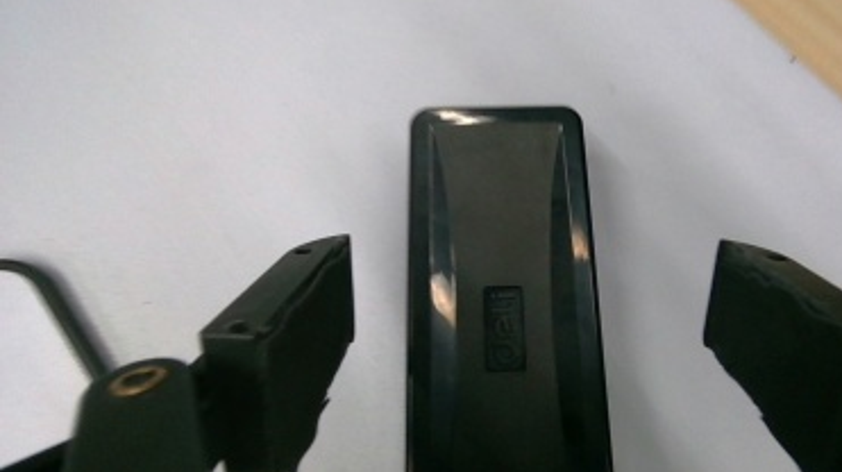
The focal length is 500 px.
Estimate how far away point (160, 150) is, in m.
0.17
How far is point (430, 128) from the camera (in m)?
0.14
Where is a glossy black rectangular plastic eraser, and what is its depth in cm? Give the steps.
Position in the image: (509, 439)
Opposite edges: (409, 305), (595, 305)
Apparent span = 595 - 409 = 186 px
Physical span: about 4.7 cm
Depth = focal length * physical span / apparent span = 500 * 4.7 / 186 = 12.6 cm
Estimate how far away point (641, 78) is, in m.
0.18
